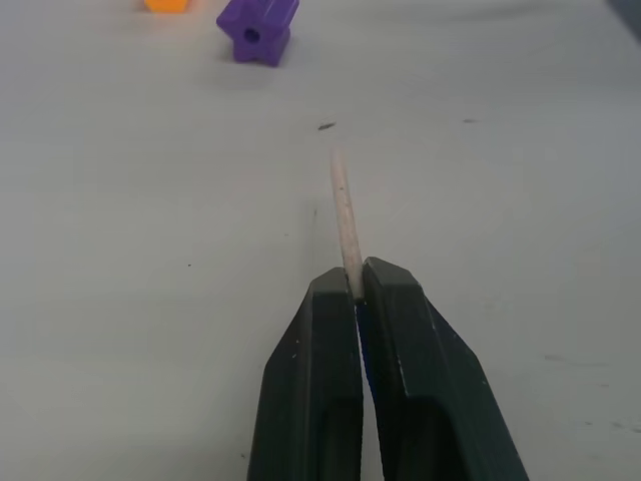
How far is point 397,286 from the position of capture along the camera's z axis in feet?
0.249

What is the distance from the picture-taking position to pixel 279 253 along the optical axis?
0.133m

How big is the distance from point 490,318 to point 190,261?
9.6 cm

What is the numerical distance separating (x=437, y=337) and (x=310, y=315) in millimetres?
22

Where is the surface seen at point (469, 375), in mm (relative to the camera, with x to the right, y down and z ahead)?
(24, 22, 62)

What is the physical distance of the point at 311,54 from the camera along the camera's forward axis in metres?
0.199

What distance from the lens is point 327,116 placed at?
6.74 inches

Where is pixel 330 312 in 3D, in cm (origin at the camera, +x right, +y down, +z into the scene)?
(0.2, 1.3, 7.1)

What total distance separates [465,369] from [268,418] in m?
0.032

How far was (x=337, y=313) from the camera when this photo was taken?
7.1 centimetres

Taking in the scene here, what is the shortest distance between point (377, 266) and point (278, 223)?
0.196 ft

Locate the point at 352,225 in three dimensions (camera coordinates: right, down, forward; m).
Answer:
(0.009, -0.003, 0.112)

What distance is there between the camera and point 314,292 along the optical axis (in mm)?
77

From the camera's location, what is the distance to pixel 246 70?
0.193m

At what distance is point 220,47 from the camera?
0.204m

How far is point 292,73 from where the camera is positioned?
19.0 centimetres
